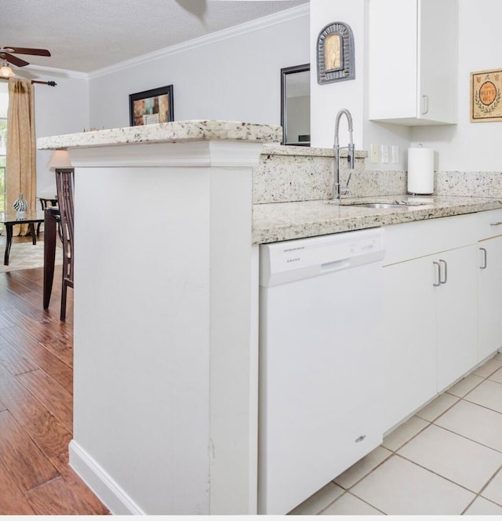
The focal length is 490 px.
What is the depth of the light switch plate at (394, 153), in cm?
284.8
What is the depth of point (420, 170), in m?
2.758
